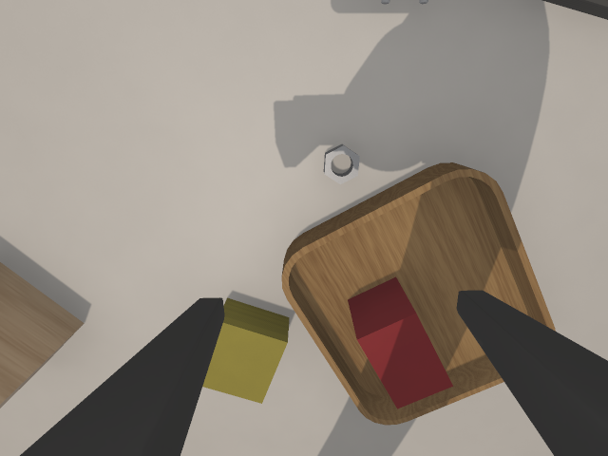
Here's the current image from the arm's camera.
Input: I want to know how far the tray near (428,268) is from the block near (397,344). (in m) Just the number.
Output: 0.058
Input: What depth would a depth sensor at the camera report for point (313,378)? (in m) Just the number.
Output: 0.259
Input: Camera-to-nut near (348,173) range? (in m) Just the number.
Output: 0.203
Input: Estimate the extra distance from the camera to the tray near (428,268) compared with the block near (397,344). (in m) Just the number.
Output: 0.033
